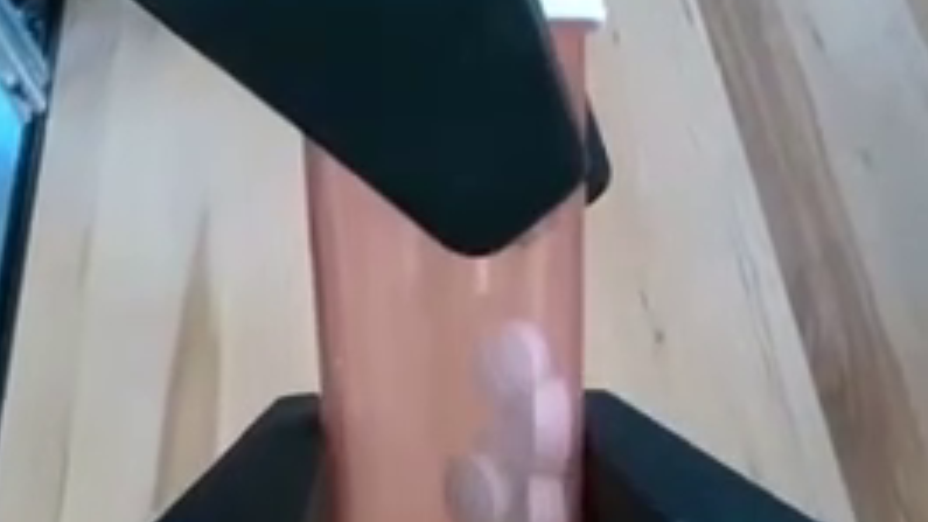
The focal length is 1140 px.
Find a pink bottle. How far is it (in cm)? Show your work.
Location: (446, 327)
Edge pixels: (327, 439), (579, 439)
Span in the image = 579 - 327 = 252 px
Actual span ≈ 2.1 cm
Distance from the camera = focal length * actual span / span in the image = 1140 * 2.1 / 252 = 9.5 cm
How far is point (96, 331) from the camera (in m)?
0.43
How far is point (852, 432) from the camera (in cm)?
22.0
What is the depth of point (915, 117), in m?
0.24
